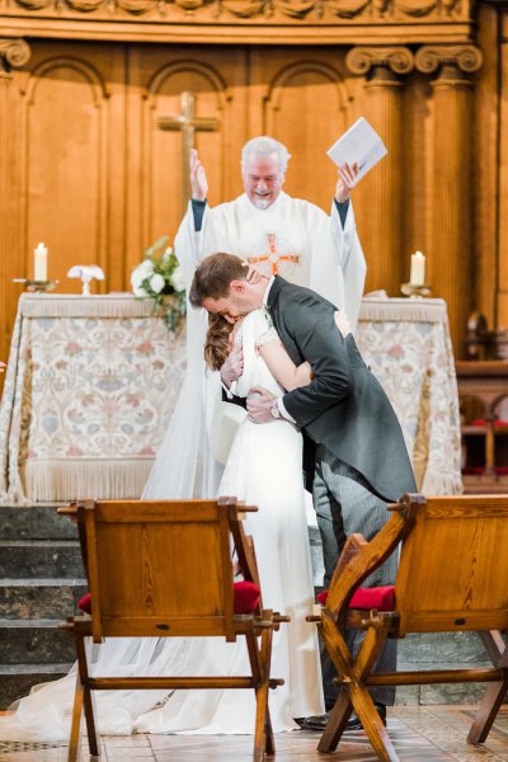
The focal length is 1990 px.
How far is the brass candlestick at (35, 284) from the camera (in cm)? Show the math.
Endpoints: (12, 281), (58, 284)
Physical size ≈ 25.4 cm
Size in the image = √((58 - 12)² + (284 - 281)²) = 46 px
Distance = focal length · physical size / size in the image = 1990 · 25.4 / 46 = 1098.8 cm
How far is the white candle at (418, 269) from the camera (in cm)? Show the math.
Endpoints: (418, 250), (417, 287)
Physical size ≈ 20.5 cm
Size in the image = √((418 - 417)² + (287 - 250)²) = 37 px
Distance = focal length · physical size / size in the image = 1990 · 20.5 / 37 = 1102.6 cm
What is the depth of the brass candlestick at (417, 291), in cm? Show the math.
Endpoints: (400, 288), (431, 294)
Physical size ≈ 17.9 cm
Size in the image = √((431 - 400)² + (294 - 288)²) = 32 px
Distance = focal length · physical size / size in the image = 1990 · 17.9 / 32 = 1113.2 cm
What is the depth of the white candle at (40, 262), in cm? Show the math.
Endpoints: (40, 242), (40, 282)
Physical size ≈ 21.7 cm
Size in the image = 282 - 242 = 40 px
Distance = focal length · physical size / size in the image = 1990 · 21.7 / 40 = 1079.6 cm
